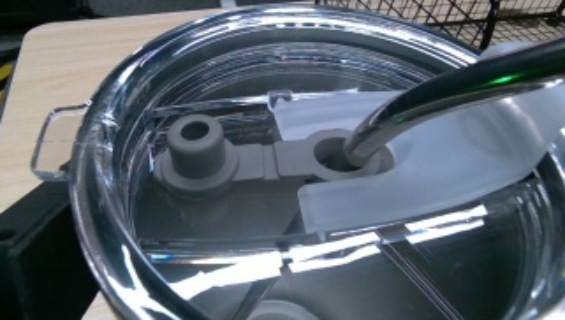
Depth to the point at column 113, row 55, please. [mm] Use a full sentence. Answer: The point at column 113, row 55 appears at a camera distance of 355 mm.
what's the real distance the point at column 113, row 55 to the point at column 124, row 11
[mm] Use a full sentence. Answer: The distance separating the point at column 113, row 55 and the point at column 124, row 11 is roughly 1504 mm.
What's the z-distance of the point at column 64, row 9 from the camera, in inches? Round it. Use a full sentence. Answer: In this image, the depth of the point at column 64, row 9 is roughly 56 in.
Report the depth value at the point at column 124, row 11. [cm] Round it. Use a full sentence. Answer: The z-distance from the camera to the point at column 124, row 11 is 164 cm.
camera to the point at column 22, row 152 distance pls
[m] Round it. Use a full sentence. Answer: The point at column 22, row 152 appears at a camera distance of 0.27 m.
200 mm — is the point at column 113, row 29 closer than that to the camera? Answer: No.
